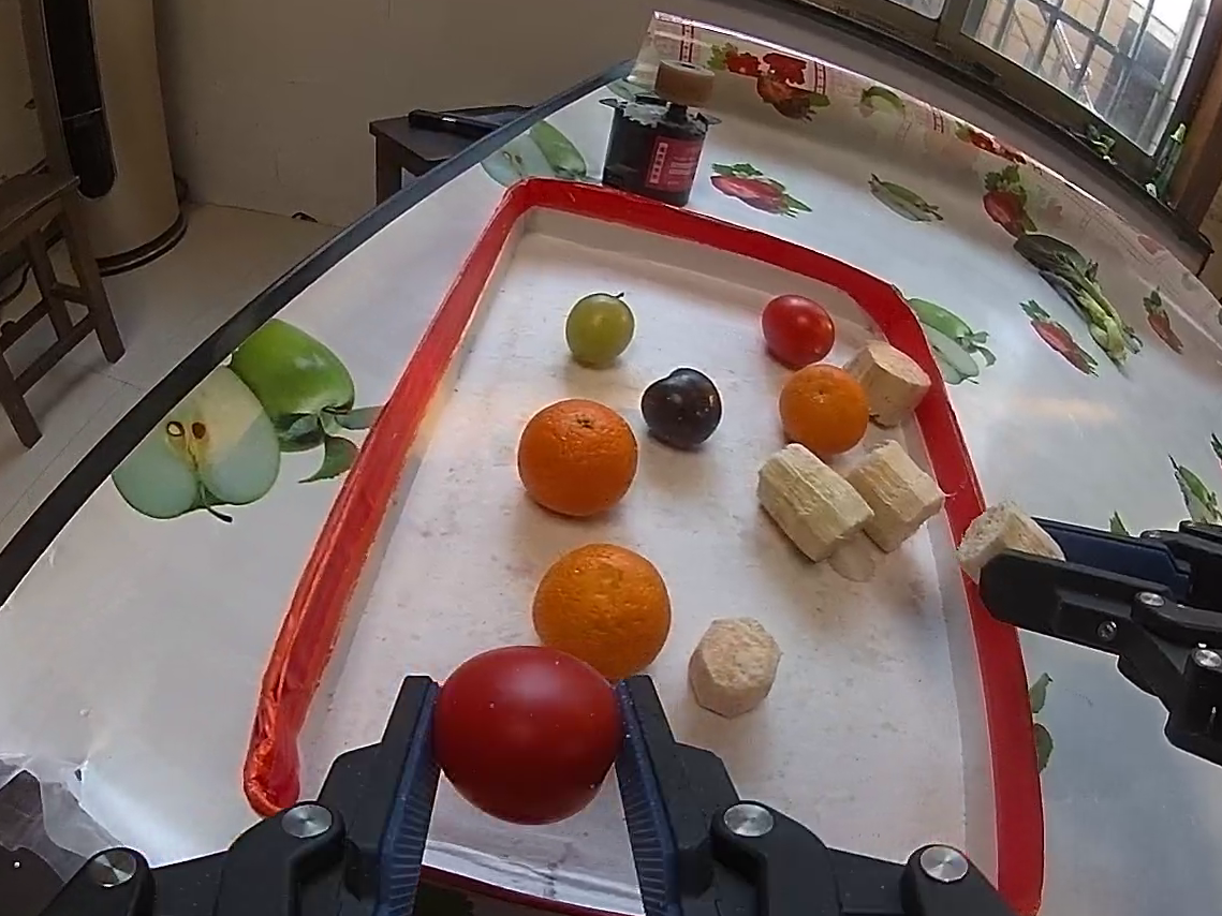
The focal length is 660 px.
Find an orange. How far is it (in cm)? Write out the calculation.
Location: (600, 610)
Opposite edges: (545, 573), (666, 640)
Size in pixels = √((666 − 545)² + (640 − 573)²) = 138 px
True size ≈ 3.5 cm
Depth = focal length × true size ÷ size in pixels = 660 × 3.5 ÷ 138 = 16.7 cm
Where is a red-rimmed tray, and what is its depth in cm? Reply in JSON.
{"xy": [366, 508], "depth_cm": 17.6}
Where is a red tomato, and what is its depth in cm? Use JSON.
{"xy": [527, 734], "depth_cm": 10.0}
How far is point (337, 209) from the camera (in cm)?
168.3
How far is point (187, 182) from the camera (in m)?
1.72
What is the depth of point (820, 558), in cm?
19.9
